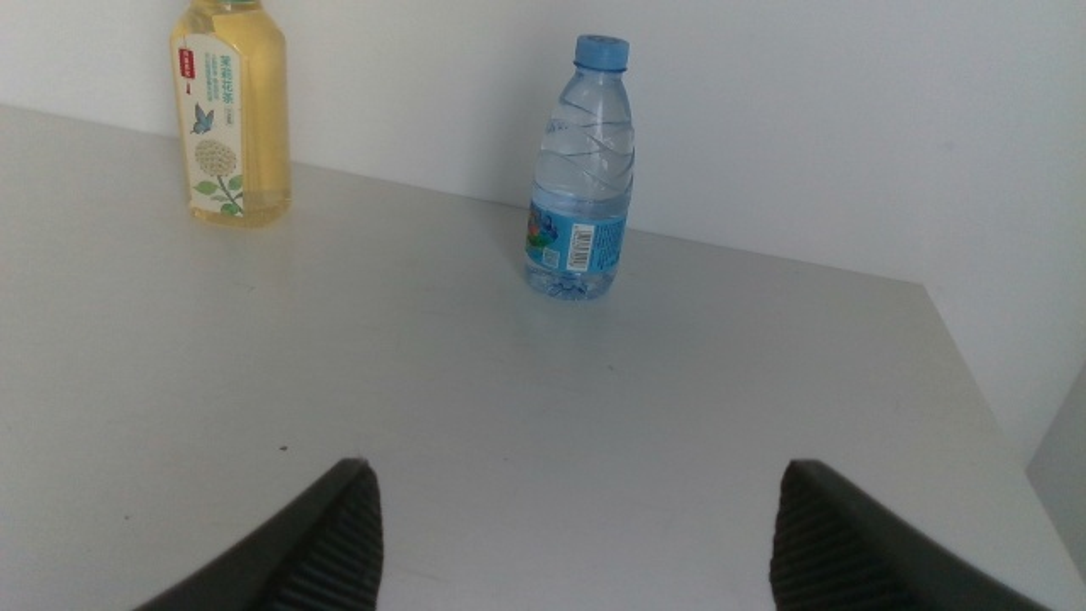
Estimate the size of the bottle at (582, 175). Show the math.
Physical size ≈ 16.7 cm
Endpoints: (567, 299), (601, 37)
Size in pixels = √((601 − 567)² + (299 − 37)²) = 264 px
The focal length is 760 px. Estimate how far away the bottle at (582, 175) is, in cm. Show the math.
Distance = focal length × physical size ÷ size in pixels = 760 × 16.7 ÷ 264 = 48.1 cm
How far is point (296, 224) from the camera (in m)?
0.580
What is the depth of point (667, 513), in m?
0.352
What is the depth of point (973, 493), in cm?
39.4
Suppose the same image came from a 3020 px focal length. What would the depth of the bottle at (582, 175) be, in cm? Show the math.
Distance = focal length × physical size ÷ size in pixels = 3020 × 16.7 ÷ 264 = 191.0 cm
